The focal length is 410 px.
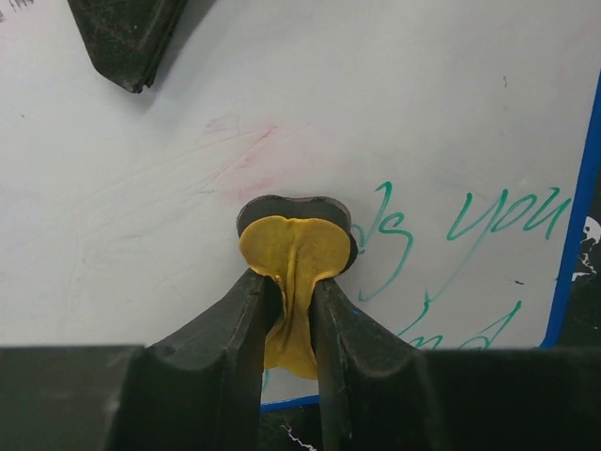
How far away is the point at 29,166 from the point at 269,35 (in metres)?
0.084

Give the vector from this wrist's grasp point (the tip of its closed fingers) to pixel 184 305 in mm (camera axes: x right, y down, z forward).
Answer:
(-39, 11, 1)

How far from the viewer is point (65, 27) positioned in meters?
0.106

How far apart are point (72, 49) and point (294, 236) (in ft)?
0.262

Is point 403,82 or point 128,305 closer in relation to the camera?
point 403,82

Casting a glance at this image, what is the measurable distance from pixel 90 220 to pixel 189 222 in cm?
3.3

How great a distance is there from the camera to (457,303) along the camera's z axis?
6.45 inches

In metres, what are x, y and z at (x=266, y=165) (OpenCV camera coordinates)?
(-0.011, -0.019, 0.130)

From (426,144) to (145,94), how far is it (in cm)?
8.7

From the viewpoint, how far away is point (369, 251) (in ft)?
0.484

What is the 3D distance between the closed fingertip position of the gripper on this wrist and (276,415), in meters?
0.098

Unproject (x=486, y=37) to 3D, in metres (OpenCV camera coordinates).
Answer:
(0.054, -0.054, 0.117)

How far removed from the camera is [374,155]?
131 mm

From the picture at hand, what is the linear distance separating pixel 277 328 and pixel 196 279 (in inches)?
1.39

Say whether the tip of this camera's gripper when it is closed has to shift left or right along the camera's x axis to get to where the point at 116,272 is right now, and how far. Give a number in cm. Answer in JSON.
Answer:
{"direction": "left", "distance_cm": 6.1}

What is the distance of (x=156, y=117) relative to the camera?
0.121 m

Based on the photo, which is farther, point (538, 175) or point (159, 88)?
point (538, 175)

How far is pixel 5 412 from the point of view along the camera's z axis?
0.098 feet

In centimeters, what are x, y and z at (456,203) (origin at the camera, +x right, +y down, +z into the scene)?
(5.4, -0.8, 14.2)

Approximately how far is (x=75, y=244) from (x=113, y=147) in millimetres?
39

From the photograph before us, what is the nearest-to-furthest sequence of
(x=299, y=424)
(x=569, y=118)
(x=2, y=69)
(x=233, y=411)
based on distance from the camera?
1. (x=233, y=411)
2. (x=2, y=69)
3. (x=569, y=118)
4. (x=299, y=424)

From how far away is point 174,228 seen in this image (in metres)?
0.137

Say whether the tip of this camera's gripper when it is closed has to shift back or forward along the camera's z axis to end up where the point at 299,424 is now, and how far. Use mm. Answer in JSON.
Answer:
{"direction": "forward", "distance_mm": 55}

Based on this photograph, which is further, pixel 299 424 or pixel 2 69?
pixel 299 424

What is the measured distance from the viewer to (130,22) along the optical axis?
9.9 cm

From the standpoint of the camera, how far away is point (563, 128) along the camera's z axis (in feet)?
0.432

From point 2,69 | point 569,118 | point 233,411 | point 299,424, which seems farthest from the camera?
point 299,424
